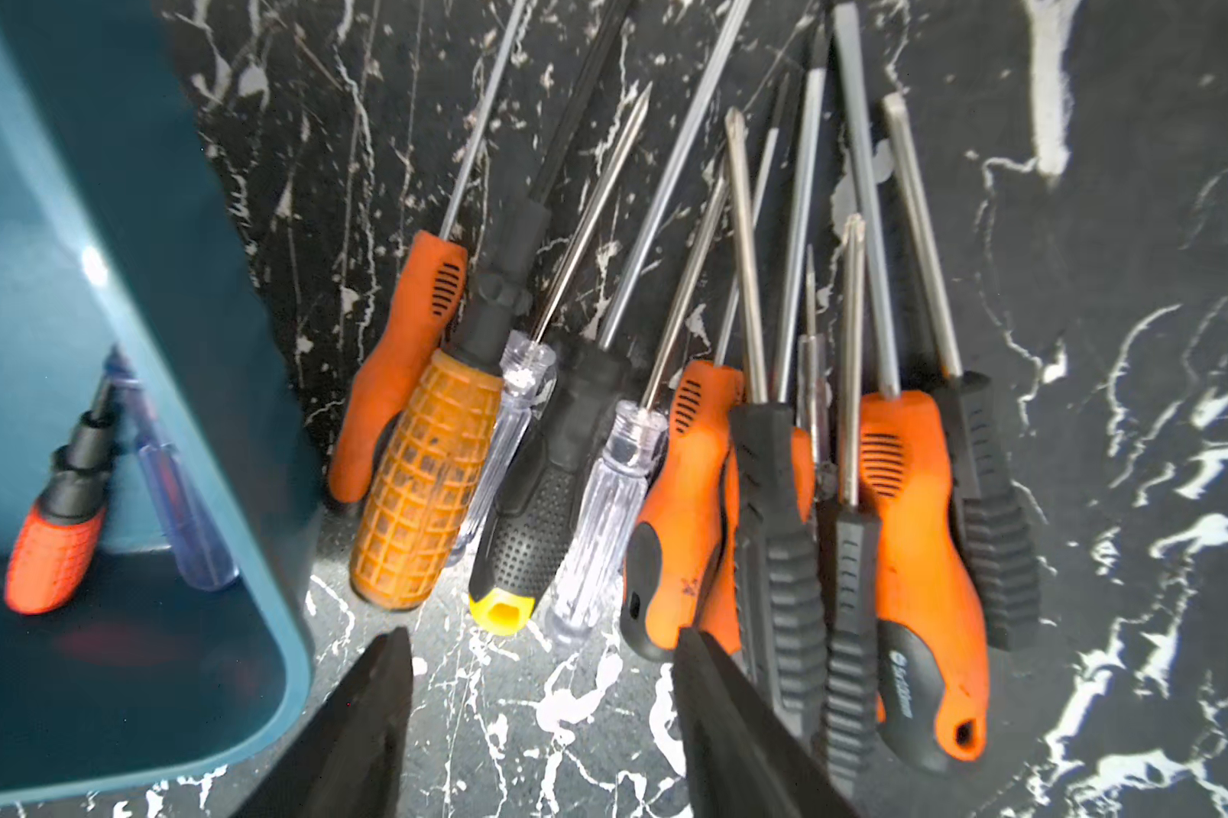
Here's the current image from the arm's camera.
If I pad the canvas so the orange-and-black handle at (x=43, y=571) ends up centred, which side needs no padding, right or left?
Right.
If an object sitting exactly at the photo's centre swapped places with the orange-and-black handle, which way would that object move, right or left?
Left.
